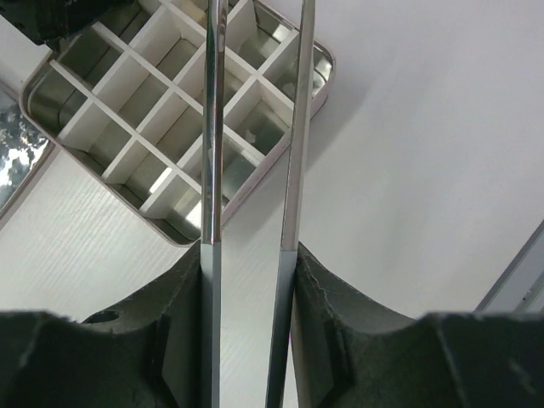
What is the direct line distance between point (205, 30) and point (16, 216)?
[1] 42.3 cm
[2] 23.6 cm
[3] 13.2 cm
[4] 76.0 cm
2

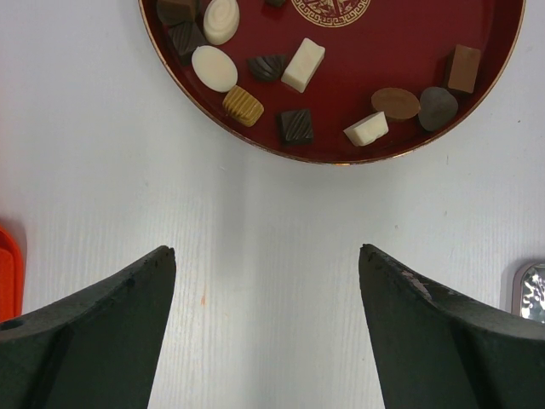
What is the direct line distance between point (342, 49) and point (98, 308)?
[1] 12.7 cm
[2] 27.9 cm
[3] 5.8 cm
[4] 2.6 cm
2

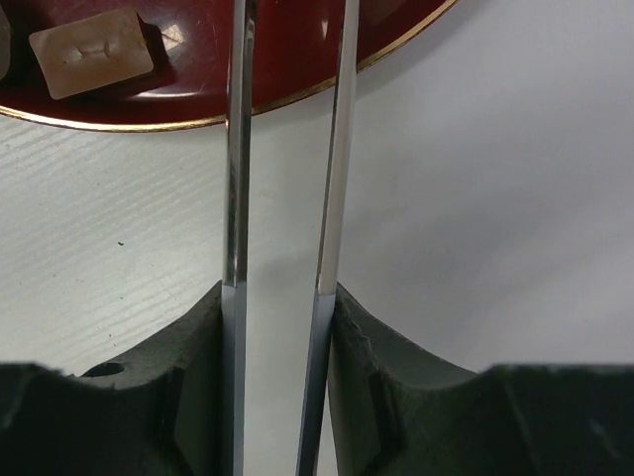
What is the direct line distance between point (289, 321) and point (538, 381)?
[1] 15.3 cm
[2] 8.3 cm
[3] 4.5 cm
1

